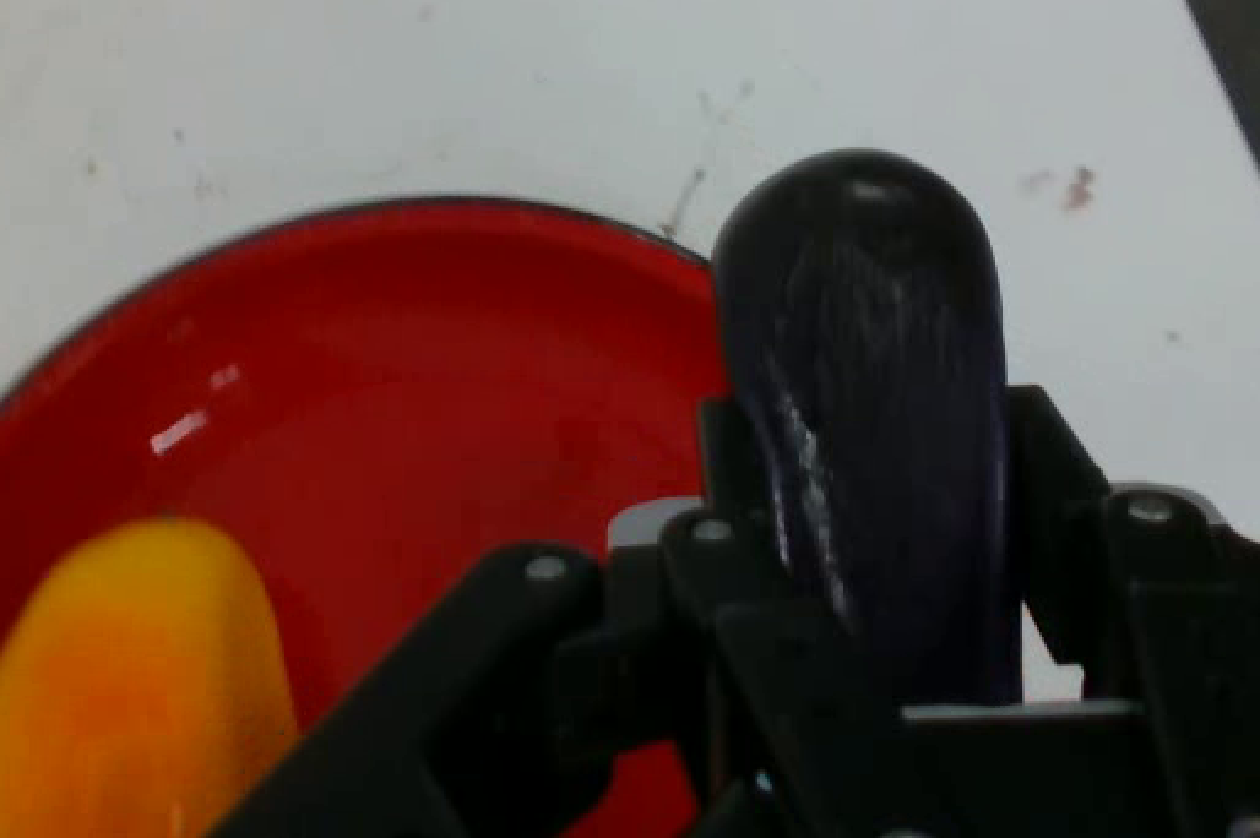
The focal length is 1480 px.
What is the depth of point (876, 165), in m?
0.194
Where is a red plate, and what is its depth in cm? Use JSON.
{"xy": [388, 390], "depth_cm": 36.1}
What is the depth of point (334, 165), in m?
0.390
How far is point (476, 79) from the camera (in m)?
0.398
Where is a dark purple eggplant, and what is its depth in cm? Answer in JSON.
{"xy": [851, 265], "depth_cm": 18.6}
